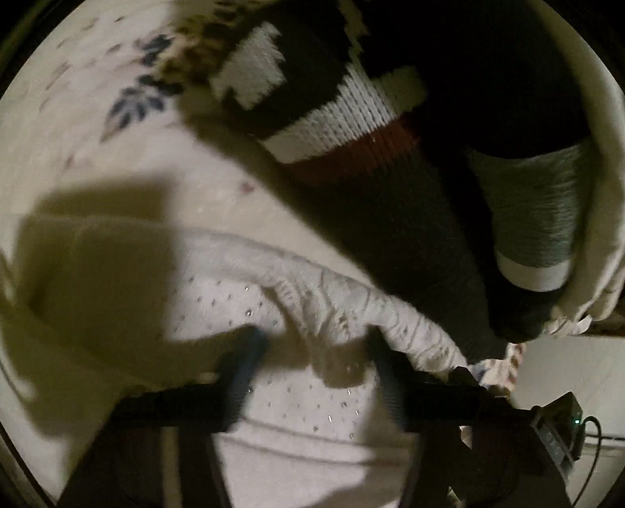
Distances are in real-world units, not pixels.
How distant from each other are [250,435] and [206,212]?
0.117 metres

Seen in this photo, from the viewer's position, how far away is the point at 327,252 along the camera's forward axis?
0.138 m

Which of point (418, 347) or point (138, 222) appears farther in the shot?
point (418, 347)

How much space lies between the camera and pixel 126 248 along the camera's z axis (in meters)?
0.087

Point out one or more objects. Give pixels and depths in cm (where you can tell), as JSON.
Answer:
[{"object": "white band", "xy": [535, 277]}, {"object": "green light", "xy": [577, 422]}, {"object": "floral bedspread", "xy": [92, 95]}, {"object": "cream cloth", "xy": [608, 155]}, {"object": "white knitted garment", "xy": [312, 415], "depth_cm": 11.8}]

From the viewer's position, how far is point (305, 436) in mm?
114

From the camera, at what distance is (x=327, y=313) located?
113 millimetres

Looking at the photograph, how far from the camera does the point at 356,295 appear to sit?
0.385ft

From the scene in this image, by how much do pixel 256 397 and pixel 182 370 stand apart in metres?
0.040

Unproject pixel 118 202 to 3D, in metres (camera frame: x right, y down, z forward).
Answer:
(-0.094, -0.027, 0.090)

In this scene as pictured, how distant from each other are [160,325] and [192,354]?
20 millimetres

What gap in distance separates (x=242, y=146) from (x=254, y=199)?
0.031m

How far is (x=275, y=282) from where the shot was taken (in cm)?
10.9

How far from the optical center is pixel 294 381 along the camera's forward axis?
117 millimetres

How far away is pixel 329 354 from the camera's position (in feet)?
0.384

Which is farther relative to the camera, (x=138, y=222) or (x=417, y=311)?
(x=417, y=311)

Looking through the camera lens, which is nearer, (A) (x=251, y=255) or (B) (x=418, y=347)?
(A) (x=251, y=255)

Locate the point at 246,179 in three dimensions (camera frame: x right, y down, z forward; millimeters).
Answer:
(-33, -38, 119)
